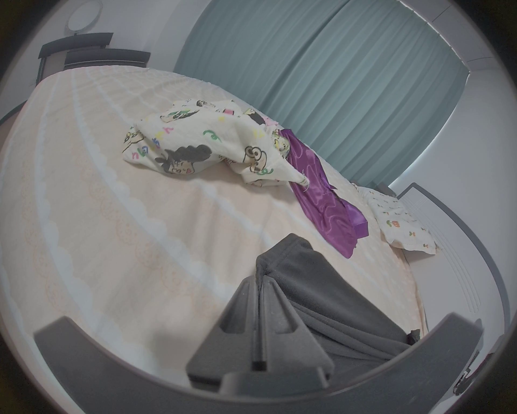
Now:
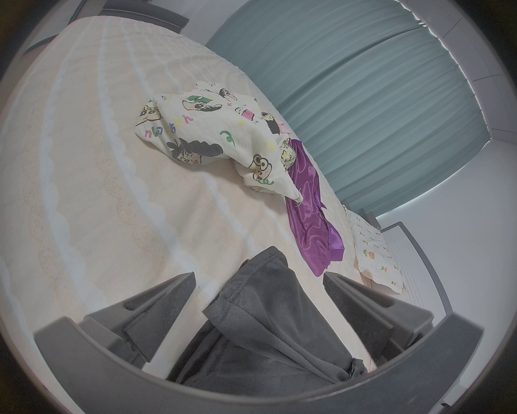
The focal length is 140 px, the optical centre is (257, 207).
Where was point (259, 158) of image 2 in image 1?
[251, 149]
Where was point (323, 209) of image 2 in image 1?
[334, 189]
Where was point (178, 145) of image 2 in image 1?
[167, 158]
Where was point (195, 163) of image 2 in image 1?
[188, 172]
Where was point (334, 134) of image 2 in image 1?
[321, 116]
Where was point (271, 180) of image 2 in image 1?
[269, 168]
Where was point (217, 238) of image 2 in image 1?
[228, 241]
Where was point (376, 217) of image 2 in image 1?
[389, 186]
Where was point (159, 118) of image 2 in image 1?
[142, 138]
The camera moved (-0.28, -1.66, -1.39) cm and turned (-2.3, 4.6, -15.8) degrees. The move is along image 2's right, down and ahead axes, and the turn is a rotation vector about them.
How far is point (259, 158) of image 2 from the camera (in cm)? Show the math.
In image 1: (251, 149)
Lens distortion: small
With the camera's turn undone = (251, 149) rotated by (2.3, -4.6, 15.8) degrees = (257, 141)
Shift in y = 141 - 158 = -17 px
Pixels from centre = 141 - 207 = -66 px
Depth = (focal length * move down - pixels from centre * move ahead) / shift = (140 * (-1.66) - (-66) * (-1.39)) / (-17) = (-232.4 - 91.74) / (-17) = -324.14 / (-17) = 19.1 cm
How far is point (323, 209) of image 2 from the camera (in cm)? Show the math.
In image 1: (334, 189)
Lens distortion: too large to triangulate
Depth ≈ 52.9 cm
